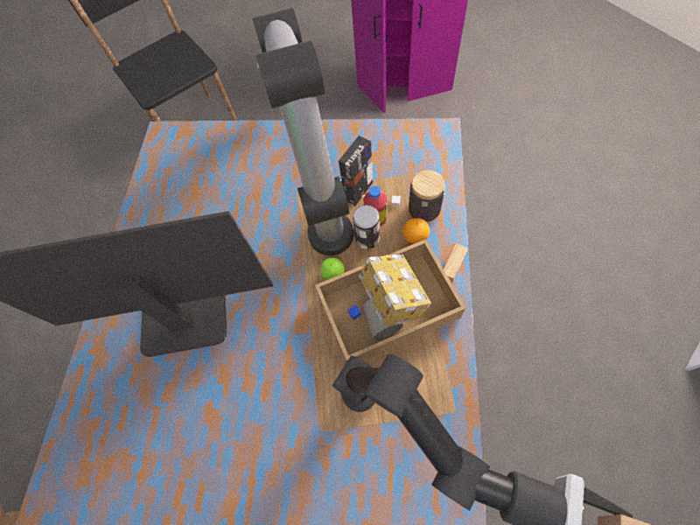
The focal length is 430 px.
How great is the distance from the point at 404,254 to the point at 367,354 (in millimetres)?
269

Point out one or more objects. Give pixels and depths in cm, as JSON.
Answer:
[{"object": "box", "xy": [356, 170], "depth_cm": 111.2}, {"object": "monitor", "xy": [141, 279], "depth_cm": 87.4}, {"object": "can", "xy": [366, 227], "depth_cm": 106.3}, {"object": "jar", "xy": [426, 195], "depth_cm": 108.4}]

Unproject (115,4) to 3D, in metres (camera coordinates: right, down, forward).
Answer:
(-1.142, -1.257, 2.113)

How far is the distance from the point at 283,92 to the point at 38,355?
2092 millimetres

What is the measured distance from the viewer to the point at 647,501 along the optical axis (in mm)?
1674

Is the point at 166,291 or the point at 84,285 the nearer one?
the point at 84,285

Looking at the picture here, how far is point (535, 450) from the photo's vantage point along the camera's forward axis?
1.780 metres

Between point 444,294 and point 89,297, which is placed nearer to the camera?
point 89,297

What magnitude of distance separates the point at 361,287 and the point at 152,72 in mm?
1885

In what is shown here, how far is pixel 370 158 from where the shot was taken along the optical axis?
1156 millimetres

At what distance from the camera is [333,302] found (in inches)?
43.65

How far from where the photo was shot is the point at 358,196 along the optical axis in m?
1.213

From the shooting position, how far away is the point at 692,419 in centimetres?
178.5

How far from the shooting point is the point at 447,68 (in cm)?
250.5

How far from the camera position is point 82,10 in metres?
2.037

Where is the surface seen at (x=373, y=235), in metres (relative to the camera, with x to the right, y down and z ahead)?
(0.059, -0.068, 1.108)

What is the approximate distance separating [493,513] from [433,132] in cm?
146.1

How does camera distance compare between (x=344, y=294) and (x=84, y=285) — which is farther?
(x=344, y=294)
